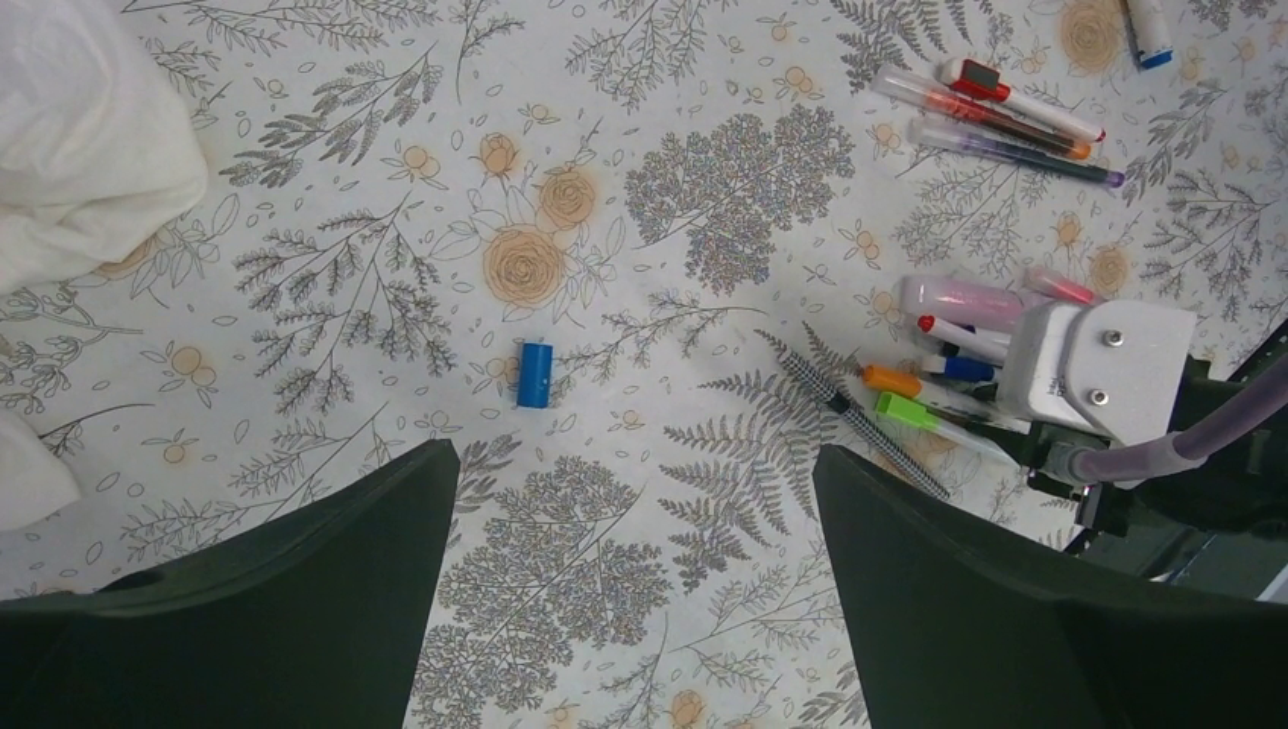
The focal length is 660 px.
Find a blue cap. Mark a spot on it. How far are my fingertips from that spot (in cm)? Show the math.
Where the fingertips would meet: at (637, 454), depth ~ 14.9 cm
Blue cap: at (538, 353), depth ~ 31.4 cm
Forward = object depth - fingertip depth = 31.4 - 14.9 = 16.5 cm
Right of the fingertips ~ -5.0 cm
Down from the fingertips ~ -2.8 cm
Distance = sqrt(forward**2 + right**2 + down**2) = sqrt(16.5**2 + (-5.0)**2 + (-2.8)**2) = 17.5 cm
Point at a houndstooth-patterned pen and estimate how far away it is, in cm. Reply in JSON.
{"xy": [798, 365], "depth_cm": 34.8}
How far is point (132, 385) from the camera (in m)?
0.29
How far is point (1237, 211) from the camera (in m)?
0.42
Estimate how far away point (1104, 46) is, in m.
0.39
